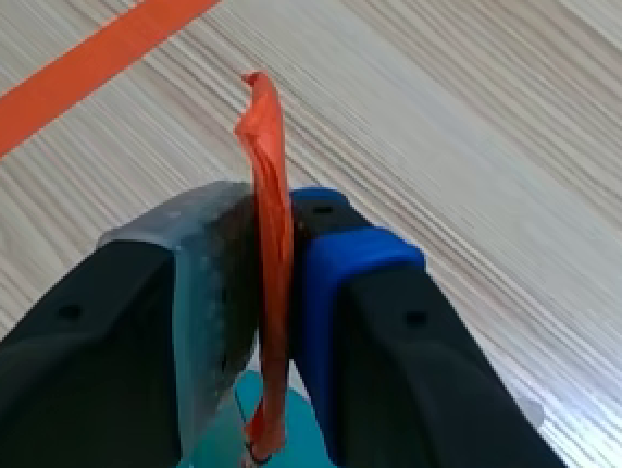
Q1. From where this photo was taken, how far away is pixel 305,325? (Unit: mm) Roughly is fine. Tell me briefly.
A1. Roughly 115mm.

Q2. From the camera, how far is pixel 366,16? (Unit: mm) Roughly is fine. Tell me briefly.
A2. Roughly 361mm from the viewpoint.

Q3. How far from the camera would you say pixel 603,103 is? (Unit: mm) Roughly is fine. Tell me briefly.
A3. Looks like 361mm.

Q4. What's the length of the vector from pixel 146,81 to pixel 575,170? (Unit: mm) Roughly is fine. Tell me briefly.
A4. They're about 176mm apart.

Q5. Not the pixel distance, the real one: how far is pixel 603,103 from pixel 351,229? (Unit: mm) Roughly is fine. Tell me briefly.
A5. 284mm or so.

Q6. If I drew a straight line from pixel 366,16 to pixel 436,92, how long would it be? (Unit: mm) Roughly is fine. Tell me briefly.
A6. ~46mm

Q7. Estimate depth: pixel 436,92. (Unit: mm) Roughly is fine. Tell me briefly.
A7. Pixel 436,92 sits about 350mm away.

